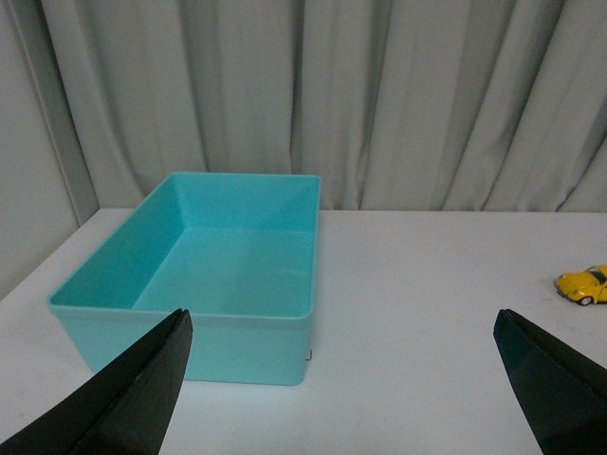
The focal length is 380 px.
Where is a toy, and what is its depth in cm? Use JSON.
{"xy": [584, 288], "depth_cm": 47.6}
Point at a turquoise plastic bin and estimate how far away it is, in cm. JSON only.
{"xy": [218, 245], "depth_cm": 59.7}
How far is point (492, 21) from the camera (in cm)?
51.9
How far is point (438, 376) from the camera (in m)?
0.392
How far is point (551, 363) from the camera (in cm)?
8.0
